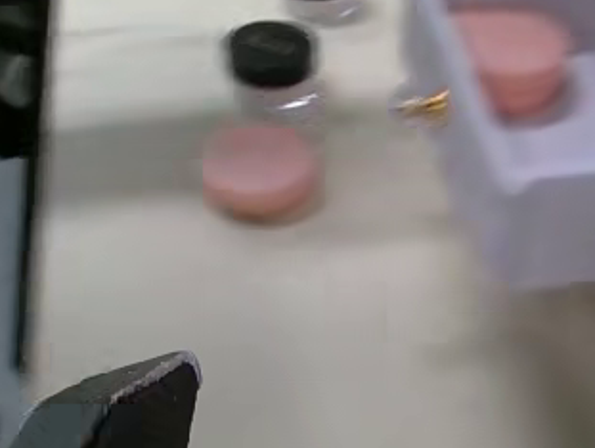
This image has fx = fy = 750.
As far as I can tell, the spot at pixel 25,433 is 0.07 m from the camera.
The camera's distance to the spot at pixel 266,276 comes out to 0.35 m.
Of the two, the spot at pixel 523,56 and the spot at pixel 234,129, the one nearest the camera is the spot at pixel 523,56.
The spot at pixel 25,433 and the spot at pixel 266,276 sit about 0.28 m from each other.
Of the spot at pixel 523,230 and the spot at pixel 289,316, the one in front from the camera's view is the spot at pixel 523,230.
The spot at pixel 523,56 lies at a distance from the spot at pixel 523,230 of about 0.10 m.
